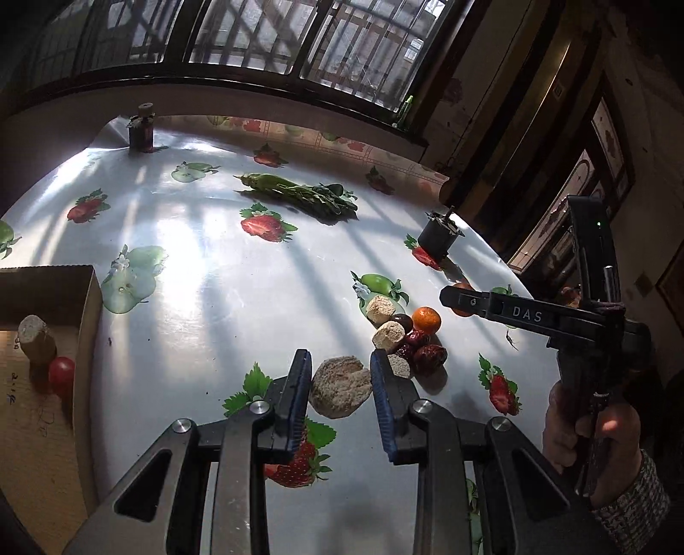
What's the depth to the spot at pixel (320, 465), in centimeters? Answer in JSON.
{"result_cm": 14.8}
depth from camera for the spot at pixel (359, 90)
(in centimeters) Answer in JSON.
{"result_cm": 102.9}
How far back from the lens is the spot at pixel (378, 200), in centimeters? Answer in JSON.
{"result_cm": 52.2}
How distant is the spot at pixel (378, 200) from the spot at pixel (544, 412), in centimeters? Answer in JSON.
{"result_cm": 49.3}
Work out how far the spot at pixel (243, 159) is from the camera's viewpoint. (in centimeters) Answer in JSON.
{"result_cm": 44.8}
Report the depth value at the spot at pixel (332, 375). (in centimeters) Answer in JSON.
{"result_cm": 11.1}
